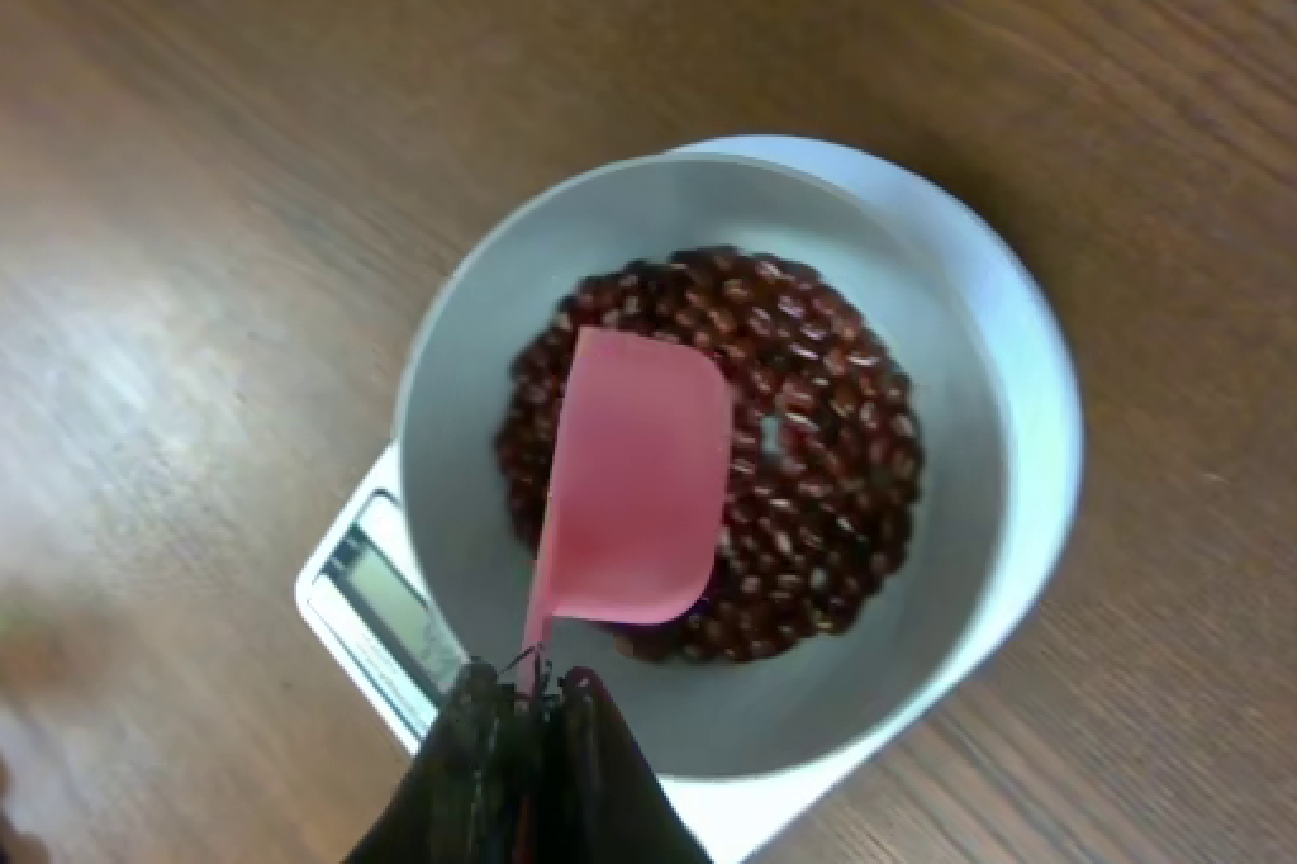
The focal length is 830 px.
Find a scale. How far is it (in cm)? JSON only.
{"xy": [363, 599], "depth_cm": 26.8}
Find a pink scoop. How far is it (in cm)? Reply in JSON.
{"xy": [644, 419], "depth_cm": 12.3}
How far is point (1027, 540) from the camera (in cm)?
17.7
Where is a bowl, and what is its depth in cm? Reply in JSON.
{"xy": [730, 720], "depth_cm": 17.0}
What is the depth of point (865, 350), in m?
0.180
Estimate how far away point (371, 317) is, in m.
0.289
